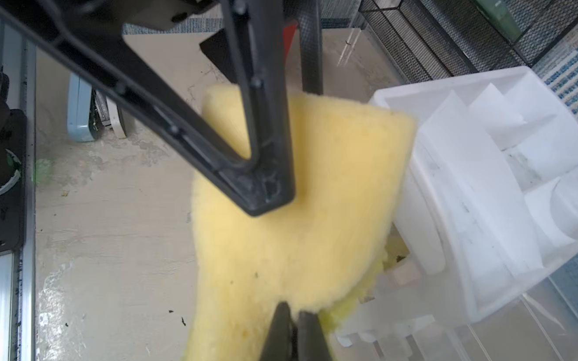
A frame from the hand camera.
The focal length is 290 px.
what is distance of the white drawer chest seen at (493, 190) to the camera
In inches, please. approximately 10.4 inches
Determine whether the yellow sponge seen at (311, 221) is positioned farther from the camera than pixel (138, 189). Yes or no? no
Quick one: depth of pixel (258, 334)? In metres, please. approximately 0.100 metres
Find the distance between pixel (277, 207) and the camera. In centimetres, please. approximately 9.3 centimetres
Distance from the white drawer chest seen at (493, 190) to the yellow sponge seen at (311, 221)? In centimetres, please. approximately 24.0 centimetres
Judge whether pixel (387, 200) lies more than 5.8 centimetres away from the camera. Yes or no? yes
